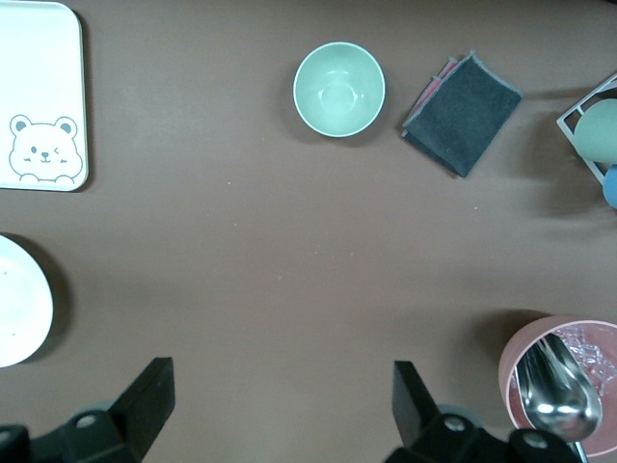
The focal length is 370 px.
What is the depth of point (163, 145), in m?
0.56
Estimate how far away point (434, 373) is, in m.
0.59
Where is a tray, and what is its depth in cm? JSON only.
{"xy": [43, 144], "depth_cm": 56.6}
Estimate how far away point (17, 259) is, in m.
0.58
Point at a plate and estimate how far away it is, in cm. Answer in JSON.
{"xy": [26, 304], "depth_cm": 60.2}
